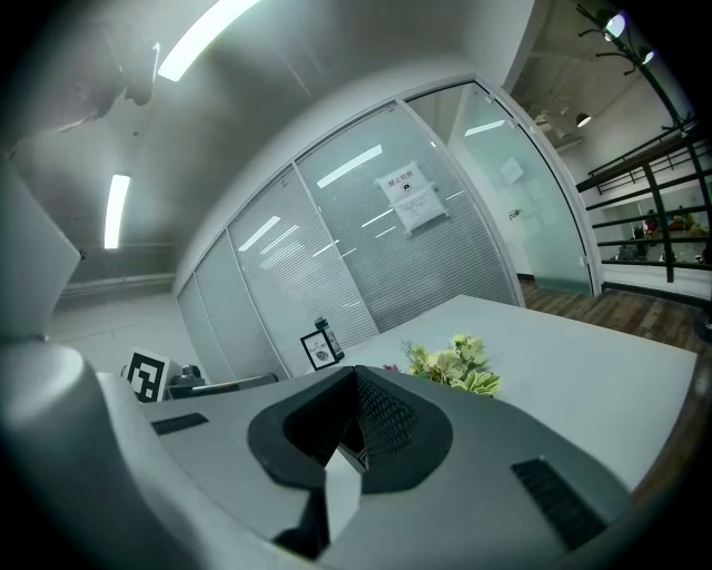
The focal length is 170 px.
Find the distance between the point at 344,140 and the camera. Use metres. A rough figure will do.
1.2
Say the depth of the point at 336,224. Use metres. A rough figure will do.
1.3
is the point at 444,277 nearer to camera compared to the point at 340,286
Yes.
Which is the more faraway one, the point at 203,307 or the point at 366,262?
point at 203,307
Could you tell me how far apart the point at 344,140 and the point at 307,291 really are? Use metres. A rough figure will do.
1.4
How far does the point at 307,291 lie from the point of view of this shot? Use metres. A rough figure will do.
1.4
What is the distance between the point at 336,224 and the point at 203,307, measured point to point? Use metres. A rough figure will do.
2.4
